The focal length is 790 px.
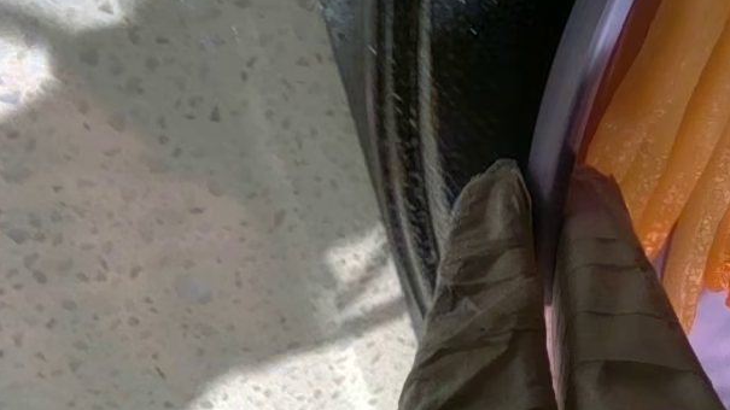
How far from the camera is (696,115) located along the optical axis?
14.3 cm

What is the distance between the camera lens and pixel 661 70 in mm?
134

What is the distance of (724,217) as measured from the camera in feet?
0.532

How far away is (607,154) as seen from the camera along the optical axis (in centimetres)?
13.5

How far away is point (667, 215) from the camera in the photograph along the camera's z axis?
149 millimetres

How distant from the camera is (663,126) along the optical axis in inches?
5.42

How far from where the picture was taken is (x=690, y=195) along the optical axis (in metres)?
0.155
